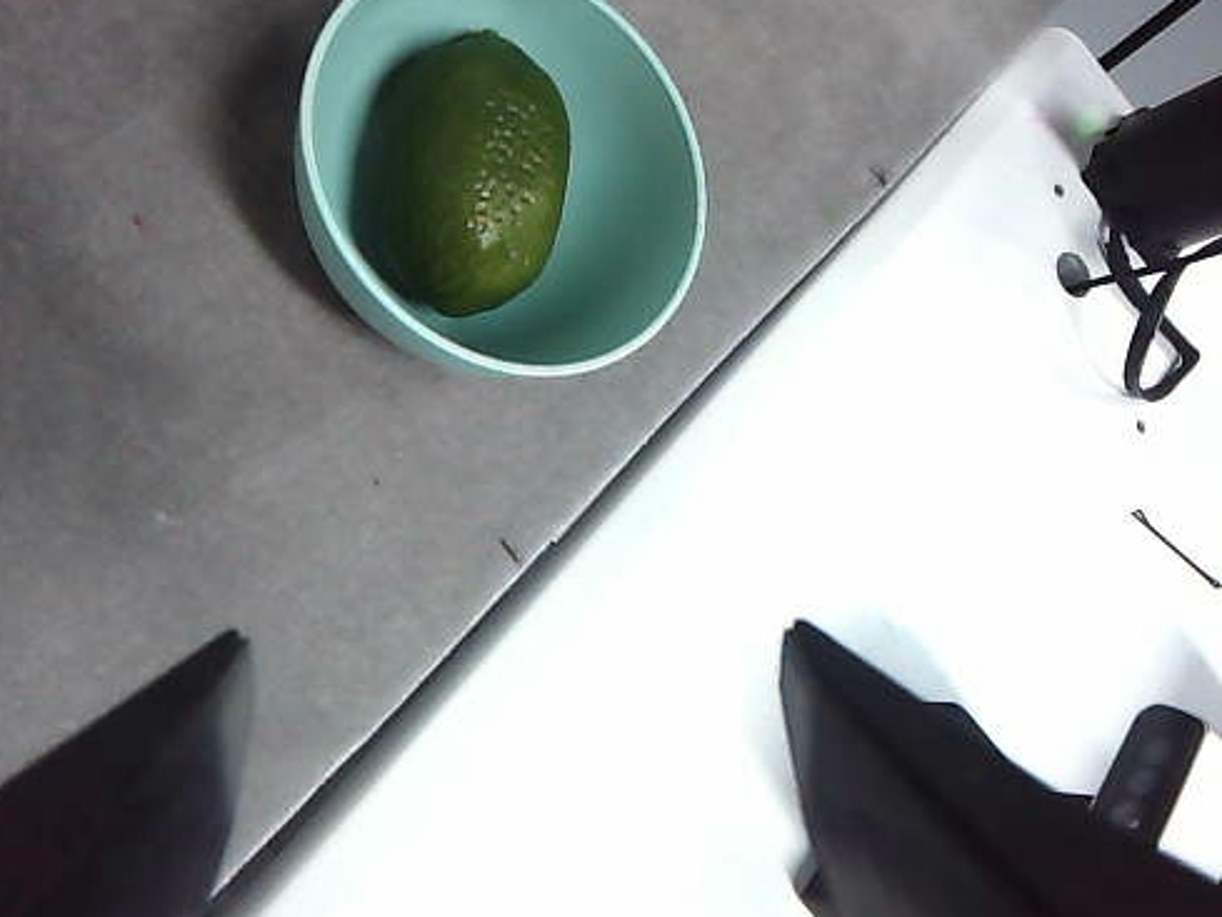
Input: Would the green avocado at (466, 141) go between two walls 0.04 m apart?
A: Yes
B: No
Output: B: No
Input: Tell me the distance from the camera to the green avocado at (466, 141).
A: 0.304 m
B: 0.636 m
Output: A: 0.304 m
Input: What's the 3D distance the green avocado at (466, 141) to the teal bowl at (628, 253)?
A: 0.135 m
B: 0.068 m
Output: B: 0.068 m
